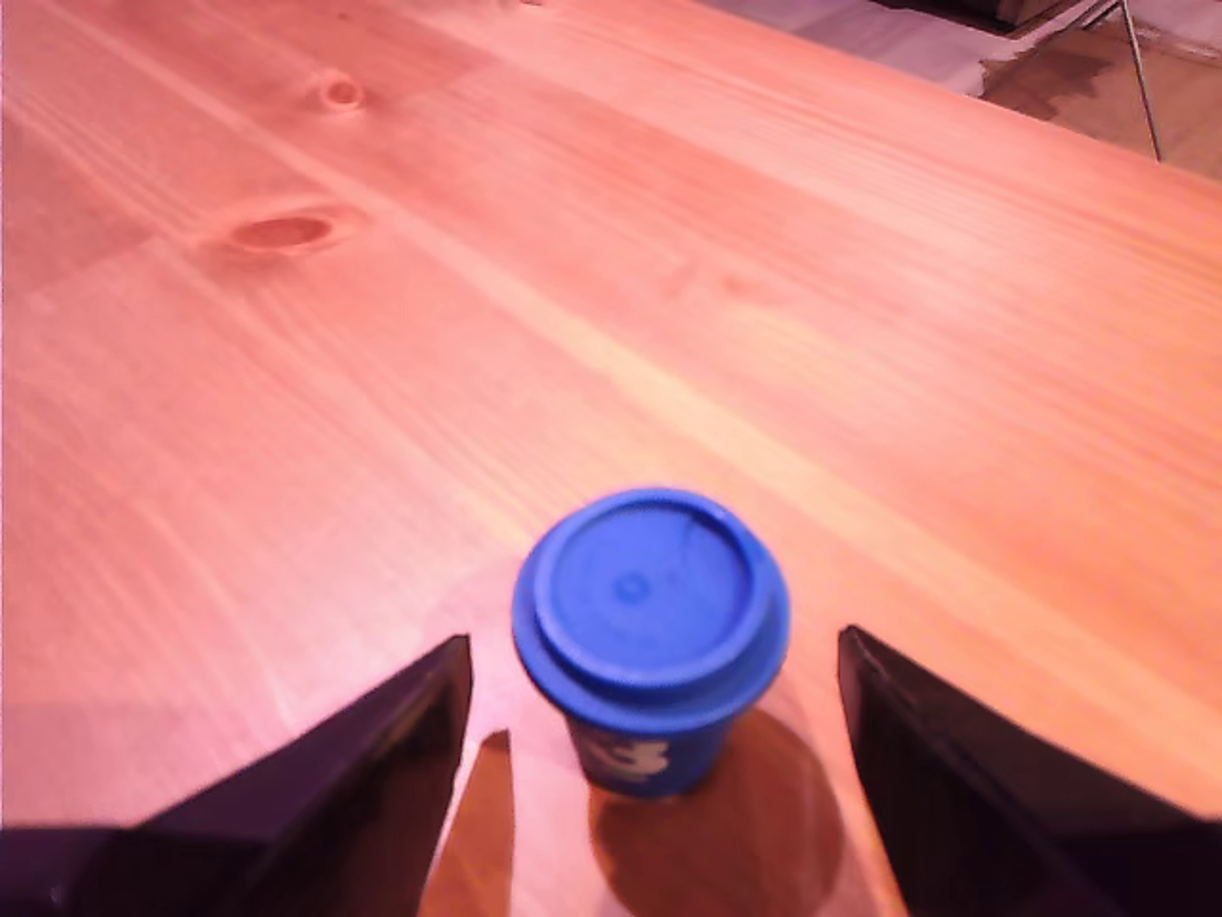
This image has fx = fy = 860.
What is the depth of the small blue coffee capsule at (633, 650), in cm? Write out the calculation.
True span ≈ 3.4 cm
Endpoints: (548, 700), (778, 567)
Span in pixels = √((778 − 548)² + (700 − 567)²) = 266 px
Depth = focal length × true span ÷ span in pixels = 860 × 3.4 ÷ 266 = 11.0 cm
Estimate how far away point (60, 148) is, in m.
0.28
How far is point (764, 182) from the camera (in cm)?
25.7
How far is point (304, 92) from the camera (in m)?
0.30
